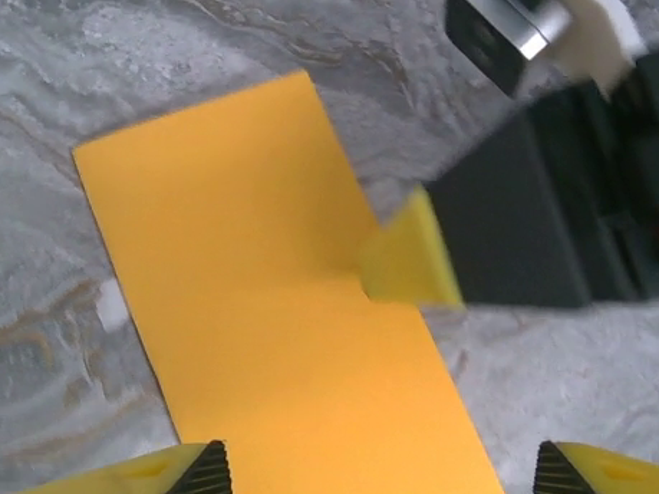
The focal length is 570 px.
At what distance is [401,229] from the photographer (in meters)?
0.16

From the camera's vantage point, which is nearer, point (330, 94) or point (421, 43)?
point (330, 94)

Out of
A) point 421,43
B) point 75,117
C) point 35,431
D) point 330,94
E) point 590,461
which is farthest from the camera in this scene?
point 421,43

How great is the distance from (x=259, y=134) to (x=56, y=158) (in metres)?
0.07

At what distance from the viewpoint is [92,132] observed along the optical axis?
225 millimetres

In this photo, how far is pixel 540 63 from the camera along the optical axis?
0.643 ft

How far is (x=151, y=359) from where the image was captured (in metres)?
0.20

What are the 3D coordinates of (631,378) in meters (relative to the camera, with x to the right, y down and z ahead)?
(0.177, 0.077, 0.315)

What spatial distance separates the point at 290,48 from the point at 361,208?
115 mm

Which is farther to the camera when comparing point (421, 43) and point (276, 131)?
point (421, 43)

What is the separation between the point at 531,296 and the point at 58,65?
0.651 ft

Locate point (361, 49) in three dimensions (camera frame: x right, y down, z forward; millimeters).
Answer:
(18, -109, 314)

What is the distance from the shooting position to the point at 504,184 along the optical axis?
0.15 meters

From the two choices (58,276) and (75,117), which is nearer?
(58,276)

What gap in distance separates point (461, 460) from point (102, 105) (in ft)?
0.64

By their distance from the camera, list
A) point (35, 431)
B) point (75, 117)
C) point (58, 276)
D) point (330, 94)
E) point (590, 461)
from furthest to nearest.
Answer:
point (330, 94), point (75, 117), point (58, 276), point (35, 431), point (590, 461)

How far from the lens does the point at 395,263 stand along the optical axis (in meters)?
0.17

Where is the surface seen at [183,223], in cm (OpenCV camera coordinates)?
(-5.4, -0.9, 21.4)

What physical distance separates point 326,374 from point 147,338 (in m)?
0.07

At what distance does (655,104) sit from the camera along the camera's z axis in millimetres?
138

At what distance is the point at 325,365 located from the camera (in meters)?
0.20

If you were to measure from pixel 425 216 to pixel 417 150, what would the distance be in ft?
0.51

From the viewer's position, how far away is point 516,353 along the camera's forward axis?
0.28m
